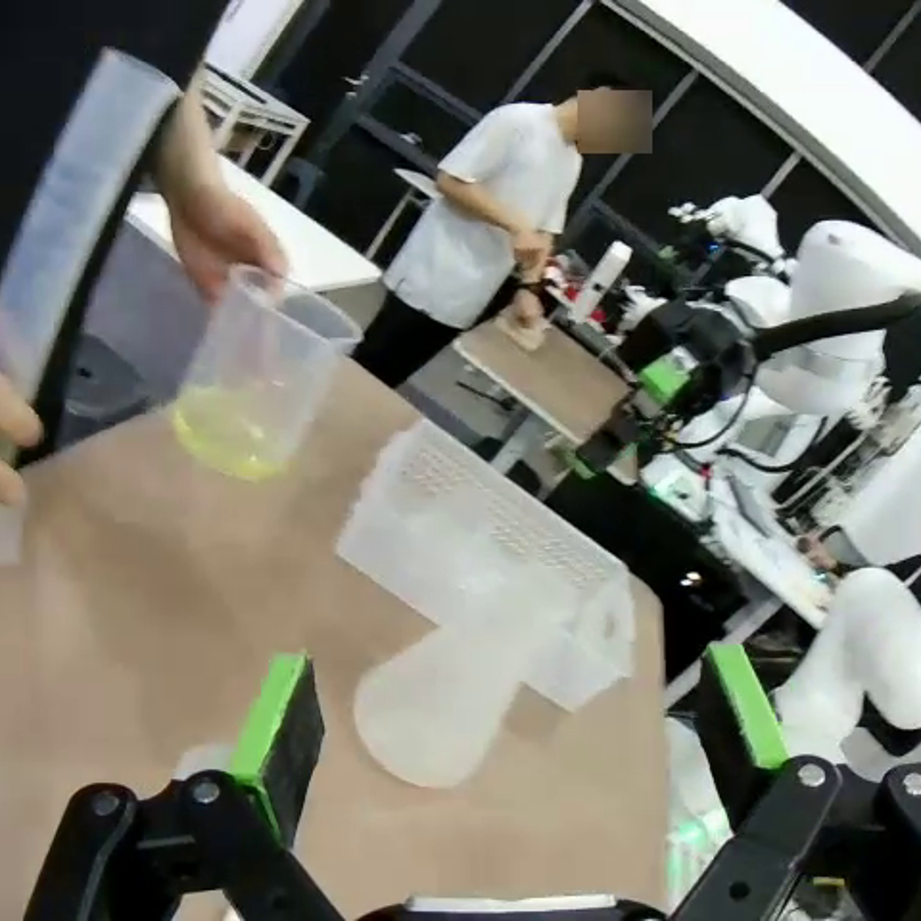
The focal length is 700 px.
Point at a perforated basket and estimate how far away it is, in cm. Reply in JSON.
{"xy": [434, 509], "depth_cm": 75.7}
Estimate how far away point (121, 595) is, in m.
0.40
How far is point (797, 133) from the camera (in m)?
3.64
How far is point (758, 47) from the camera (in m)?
3.45
